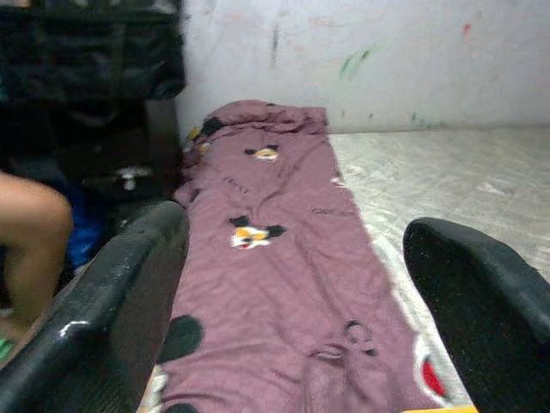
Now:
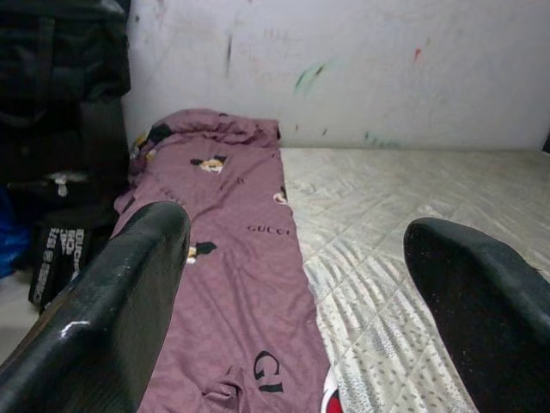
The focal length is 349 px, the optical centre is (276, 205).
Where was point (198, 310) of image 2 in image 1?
[281, 286]
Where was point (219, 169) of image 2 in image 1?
[273, 157]
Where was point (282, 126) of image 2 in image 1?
[329, 112]
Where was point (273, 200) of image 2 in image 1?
[332, 185]
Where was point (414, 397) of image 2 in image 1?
hidden
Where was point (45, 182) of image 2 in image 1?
[114, 178]
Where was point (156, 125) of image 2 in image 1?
[208, 118]
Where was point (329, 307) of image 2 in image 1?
[403, 282]
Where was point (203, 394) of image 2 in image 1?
[308, 356]
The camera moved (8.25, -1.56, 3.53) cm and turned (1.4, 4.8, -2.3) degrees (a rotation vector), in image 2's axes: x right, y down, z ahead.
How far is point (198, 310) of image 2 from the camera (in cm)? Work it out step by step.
Match in image 1: (281, 286)
Lens distortion: small
Corrected for the turn = (281, 286) rotated by (-1.4, -4.8, 2.3) degrees = (248, 295)
Parallax in x = 248 − 198 = 50 px
Pixels from centre = 248 − 276 = -28 px
Depth = (focal length × move right − pixels from centre × move ahead) ÷ parallax = (349 × 8.25 − (-28) × 3.53) ÷ 50 = (2879.25 − (-98.84)) ÷ 50 = 2978.09 ÷ 50 = 59.6 cm
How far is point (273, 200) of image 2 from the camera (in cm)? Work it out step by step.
Match in image 1: (332, 185)
Lens distortion: small
Corrected for the turn = (332, 185) rotated by (-1.4, -4.8, 2.3) degrees = (303, 195)
Parallax in x = 303 − 273 = 30 px
Pixels from centre = 303 − 276 = 27 px
Depth = (focal length × move right − pixels from centre × move ahead) ÷ parallax = (349 × 8.25 − 27 × 3.53) ÷ 30 = (2879.25 − 95.31) ÷ 30 = 2783.94 ÷ 30 = 92.8 cm
